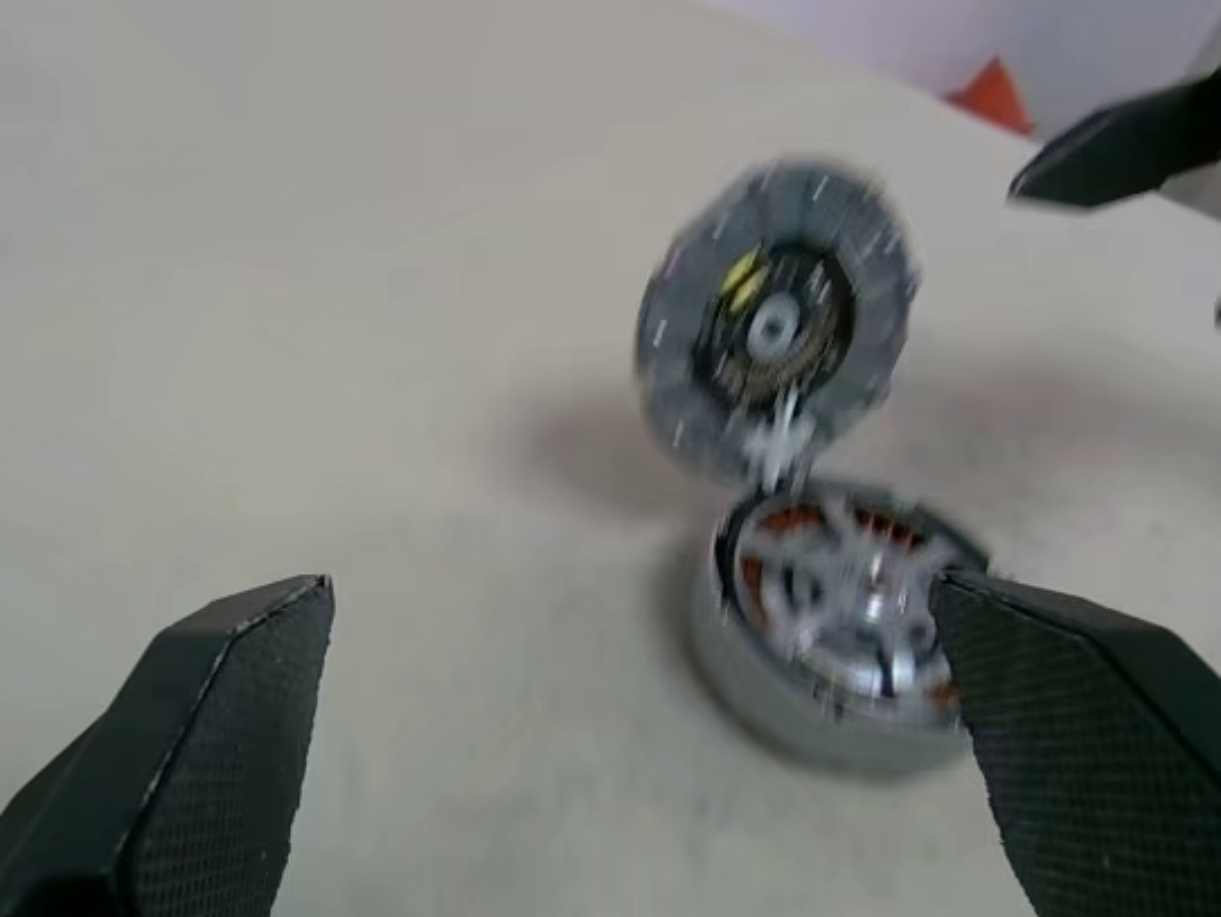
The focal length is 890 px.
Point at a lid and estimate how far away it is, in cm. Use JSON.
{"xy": [780, 298], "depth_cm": 24.8}
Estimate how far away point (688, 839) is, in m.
0.220
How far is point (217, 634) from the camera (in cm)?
7.7
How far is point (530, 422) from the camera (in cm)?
31.7
